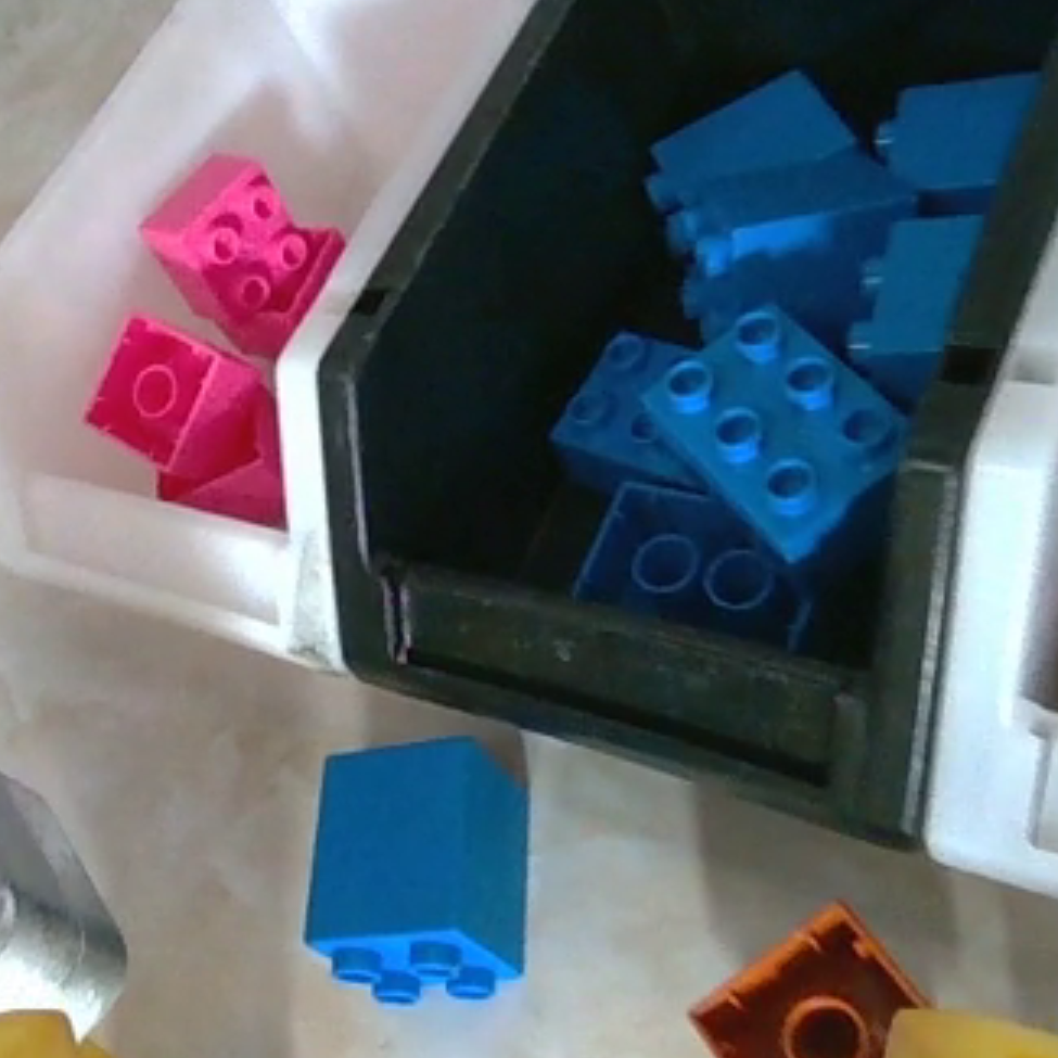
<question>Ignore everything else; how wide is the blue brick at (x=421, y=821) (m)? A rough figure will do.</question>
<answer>0.04 m</answer>
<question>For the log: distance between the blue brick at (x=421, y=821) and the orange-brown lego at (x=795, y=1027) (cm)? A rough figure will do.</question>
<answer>8 cm</answer>
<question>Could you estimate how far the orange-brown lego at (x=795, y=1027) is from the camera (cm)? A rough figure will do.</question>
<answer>20 cm</answer>
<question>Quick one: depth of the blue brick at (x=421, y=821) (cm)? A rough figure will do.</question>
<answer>24 cm</answer>
